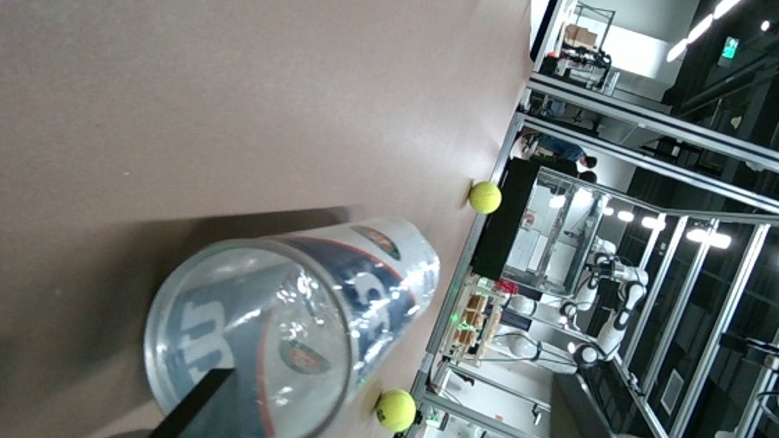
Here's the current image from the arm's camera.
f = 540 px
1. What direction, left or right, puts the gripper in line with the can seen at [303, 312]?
Left
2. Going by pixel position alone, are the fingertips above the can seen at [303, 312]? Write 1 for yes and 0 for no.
0
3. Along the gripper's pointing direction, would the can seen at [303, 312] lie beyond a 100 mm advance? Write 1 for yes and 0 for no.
0
